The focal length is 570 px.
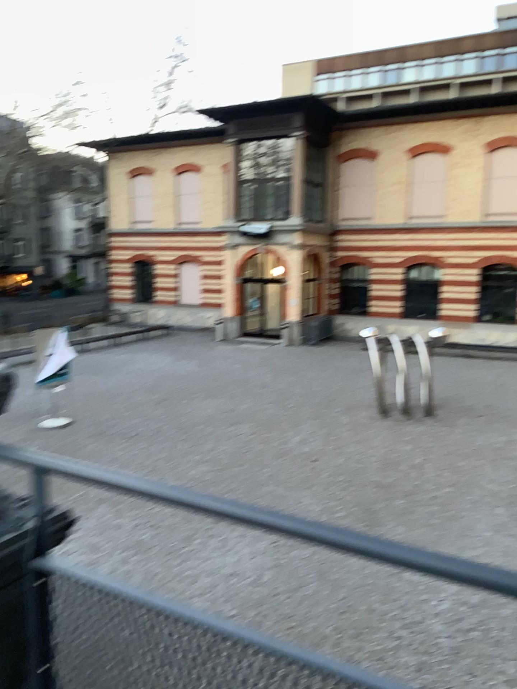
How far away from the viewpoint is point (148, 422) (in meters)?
1.29

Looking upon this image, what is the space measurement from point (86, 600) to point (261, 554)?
0.38m

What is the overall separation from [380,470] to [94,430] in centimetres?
62

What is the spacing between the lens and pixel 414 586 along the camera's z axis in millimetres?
798

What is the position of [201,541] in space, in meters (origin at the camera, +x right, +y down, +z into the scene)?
(-0.10, 0.36, 1.01)

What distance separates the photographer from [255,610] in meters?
0.97

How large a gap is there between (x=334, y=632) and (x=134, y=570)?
0.43 metres

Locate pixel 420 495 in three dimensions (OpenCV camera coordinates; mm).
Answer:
(256, 250, 896)

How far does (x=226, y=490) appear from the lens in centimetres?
96

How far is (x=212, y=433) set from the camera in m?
1.19

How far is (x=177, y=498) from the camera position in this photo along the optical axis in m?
0.95

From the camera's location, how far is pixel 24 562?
131 centimetres

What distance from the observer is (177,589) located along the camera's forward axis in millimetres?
1055

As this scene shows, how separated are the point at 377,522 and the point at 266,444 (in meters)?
0.34

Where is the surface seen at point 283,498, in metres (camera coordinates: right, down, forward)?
(0.04, 0.26, 0.93)

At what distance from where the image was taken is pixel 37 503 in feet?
4.51

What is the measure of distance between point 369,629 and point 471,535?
218mm
